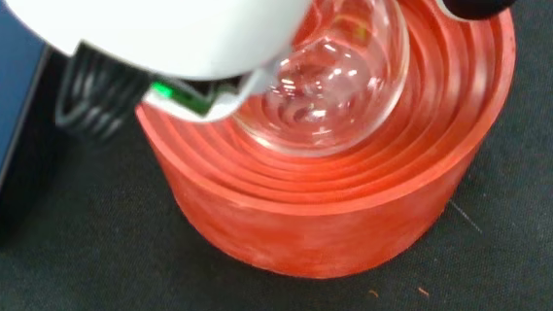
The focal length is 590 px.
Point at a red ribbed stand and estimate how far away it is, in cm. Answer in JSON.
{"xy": [333, 216], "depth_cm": 13.0}
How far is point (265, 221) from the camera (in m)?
0.137
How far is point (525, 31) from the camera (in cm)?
19.7
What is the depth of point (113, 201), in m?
0.187
